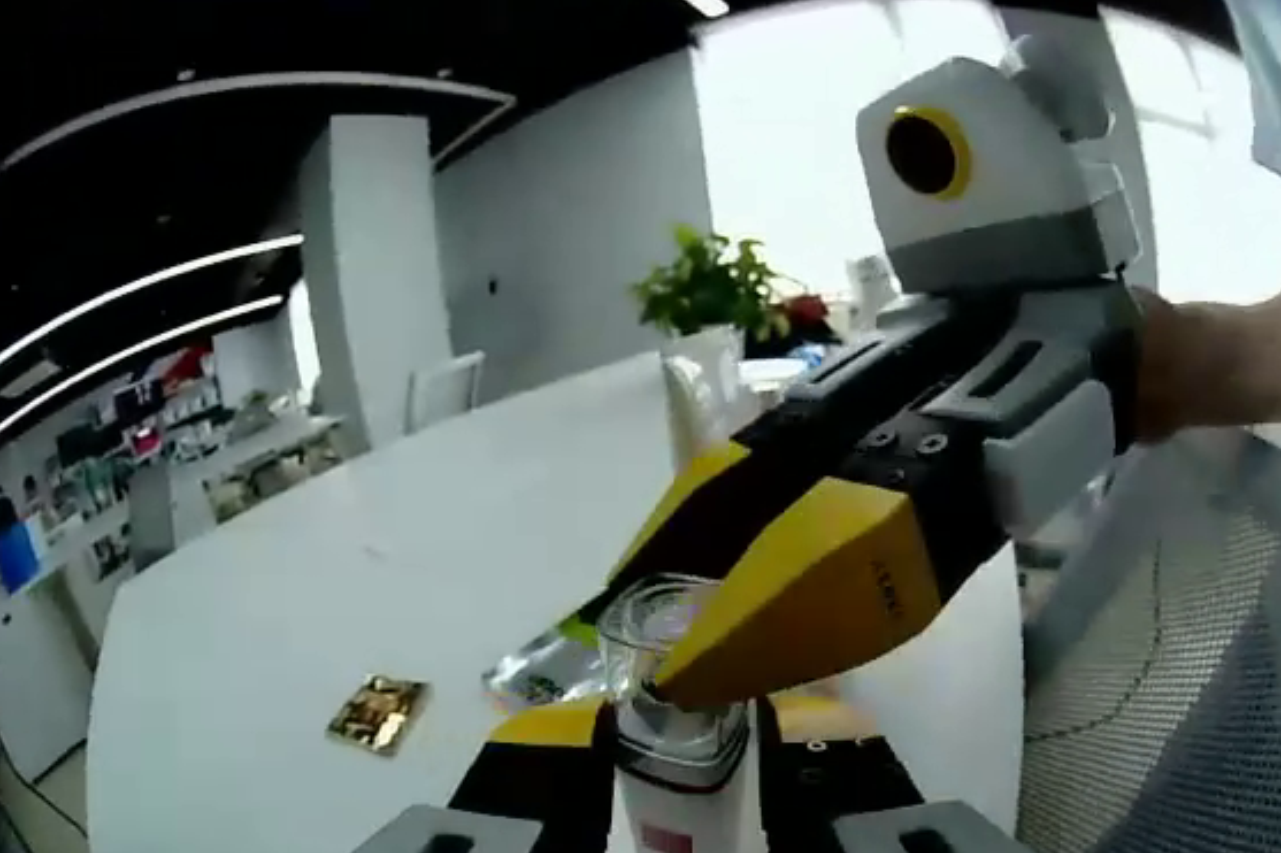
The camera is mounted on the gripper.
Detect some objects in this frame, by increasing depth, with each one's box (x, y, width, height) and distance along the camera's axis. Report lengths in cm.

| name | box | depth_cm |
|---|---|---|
| brown square packet | [327, 676, 101, 78] | 24.5 |
| silver plastic packet | [481, 616, 126, 97] | 28.2 |
| green potted plant | [632, 225, 157, 115] | 103.3 |
| white chair | [405, 352, 80, 83] | 127.0 |

